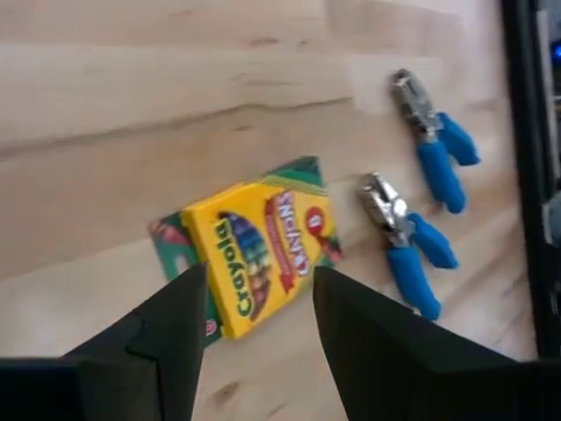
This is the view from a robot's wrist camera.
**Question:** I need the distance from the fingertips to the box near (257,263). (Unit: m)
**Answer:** I estimate 0.091 metres.

